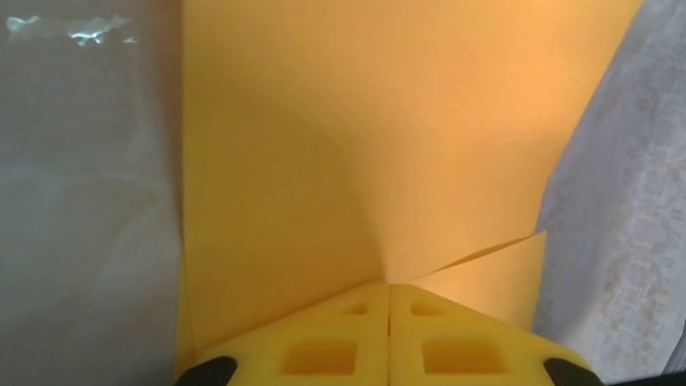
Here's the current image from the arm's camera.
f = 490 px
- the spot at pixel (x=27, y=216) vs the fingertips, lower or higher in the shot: higher
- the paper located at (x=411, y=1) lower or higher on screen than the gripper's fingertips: higher
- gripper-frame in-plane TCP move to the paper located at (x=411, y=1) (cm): right by 0.4, up by 5.4
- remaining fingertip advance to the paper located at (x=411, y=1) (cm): 1.9
